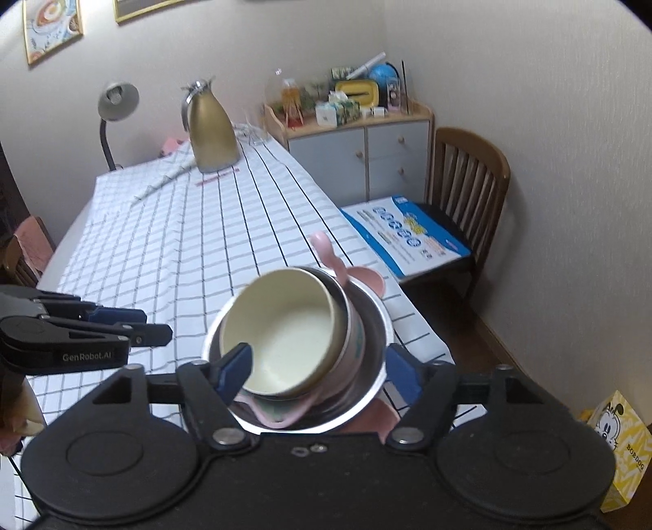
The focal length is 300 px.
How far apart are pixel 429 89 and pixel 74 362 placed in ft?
4.201

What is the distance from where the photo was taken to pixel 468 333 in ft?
3.764

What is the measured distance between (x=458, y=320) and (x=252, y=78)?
1.325 meters

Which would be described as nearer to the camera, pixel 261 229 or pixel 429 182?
pixel 261 229

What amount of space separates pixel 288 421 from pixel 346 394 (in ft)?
0.168

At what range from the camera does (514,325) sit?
950 mm

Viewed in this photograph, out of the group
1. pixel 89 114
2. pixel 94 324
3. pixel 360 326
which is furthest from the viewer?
pixel 89 114

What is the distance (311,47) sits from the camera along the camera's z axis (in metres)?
1.002

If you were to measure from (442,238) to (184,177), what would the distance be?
0.863 metres

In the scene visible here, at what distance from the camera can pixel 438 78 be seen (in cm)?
88.7

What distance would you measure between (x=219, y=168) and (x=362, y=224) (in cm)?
51.4

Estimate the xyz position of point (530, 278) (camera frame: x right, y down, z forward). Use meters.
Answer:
(0.686, 0.002, 0.821)

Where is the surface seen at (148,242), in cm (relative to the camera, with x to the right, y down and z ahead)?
(-38.1, -7.8, 59.2)

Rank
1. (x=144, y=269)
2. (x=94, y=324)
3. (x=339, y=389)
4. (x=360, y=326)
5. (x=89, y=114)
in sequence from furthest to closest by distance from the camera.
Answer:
1. (x=89, y=114)
2. (x=144, y=269)
3. (x=360, y=326)
4. (x=339, y=389)
5. (x=94, y=324)

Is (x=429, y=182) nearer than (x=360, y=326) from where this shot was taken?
No

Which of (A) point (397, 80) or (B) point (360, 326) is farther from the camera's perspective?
(A) point (397, 80)

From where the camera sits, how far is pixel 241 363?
109 mm

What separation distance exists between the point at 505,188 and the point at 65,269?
1.175 meters

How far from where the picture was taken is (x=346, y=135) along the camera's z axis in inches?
38.75

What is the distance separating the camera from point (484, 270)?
105.4 centimetres

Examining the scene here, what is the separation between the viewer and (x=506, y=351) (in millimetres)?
1006

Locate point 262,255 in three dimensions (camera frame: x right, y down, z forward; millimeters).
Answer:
(-100, -38, 510)

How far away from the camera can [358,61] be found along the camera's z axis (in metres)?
1.089
